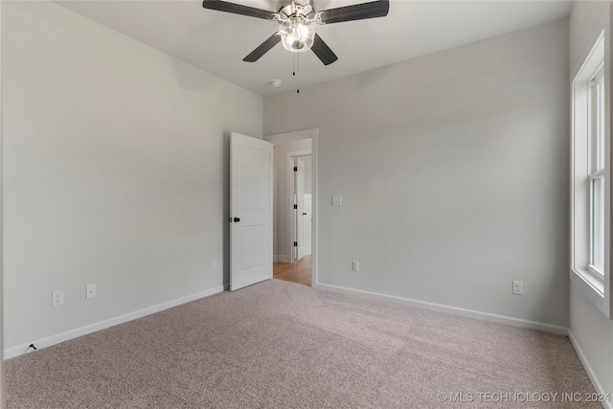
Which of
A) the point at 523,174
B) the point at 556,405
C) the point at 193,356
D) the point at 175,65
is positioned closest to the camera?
the point at 556,405

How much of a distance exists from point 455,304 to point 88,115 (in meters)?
3.72

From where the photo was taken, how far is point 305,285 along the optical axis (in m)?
4.18

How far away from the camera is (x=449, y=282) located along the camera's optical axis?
321 centimetres

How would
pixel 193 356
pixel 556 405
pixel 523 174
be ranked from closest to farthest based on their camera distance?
pixel 556 405, pixel 193 356, pixel 523 174

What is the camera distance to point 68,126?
2633 millimetres

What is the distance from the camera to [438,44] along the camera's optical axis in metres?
3.13

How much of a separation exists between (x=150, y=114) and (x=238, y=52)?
1.07 meters

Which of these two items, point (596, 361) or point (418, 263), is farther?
point (418, 263)

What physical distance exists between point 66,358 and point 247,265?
2.05 m

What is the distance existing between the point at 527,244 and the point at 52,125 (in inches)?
159

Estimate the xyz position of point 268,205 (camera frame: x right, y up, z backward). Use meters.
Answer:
(-0.52, -0.01, -4.50)

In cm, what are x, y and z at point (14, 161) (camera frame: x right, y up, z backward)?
(-210, 31, -236)

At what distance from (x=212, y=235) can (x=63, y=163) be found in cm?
164

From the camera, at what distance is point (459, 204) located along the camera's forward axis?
10.4 feet

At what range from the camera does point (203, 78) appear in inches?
146

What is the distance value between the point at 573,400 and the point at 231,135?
3714 mm

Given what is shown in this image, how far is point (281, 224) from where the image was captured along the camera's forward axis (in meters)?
5.81

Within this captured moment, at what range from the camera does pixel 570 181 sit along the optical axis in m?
2.62

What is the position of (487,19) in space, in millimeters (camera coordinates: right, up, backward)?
(1514, 1550, -2748)

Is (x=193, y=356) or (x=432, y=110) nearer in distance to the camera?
(x=193, y=356)

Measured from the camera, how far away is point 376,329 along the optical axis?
284cm

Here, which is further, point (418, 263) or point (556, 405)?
point (418, 263)
